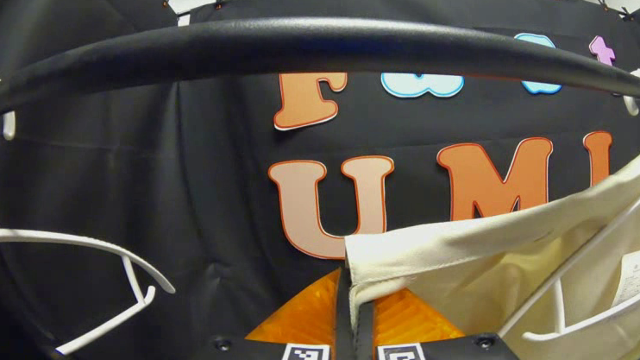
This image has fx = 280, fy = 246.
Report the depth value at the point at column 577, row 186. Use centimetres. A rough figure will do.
53 cm
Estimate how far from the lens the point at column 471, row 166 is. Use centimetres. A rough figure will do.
61 cm
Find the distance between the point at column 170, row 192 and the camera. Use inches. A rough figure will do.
27 in
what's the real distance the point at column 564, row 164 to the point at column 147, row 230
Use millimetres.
1132 mm
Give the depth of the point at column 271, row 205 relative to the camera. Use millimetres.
745 mm
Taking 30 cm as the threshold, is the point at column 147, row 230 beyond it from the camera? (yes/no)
yes
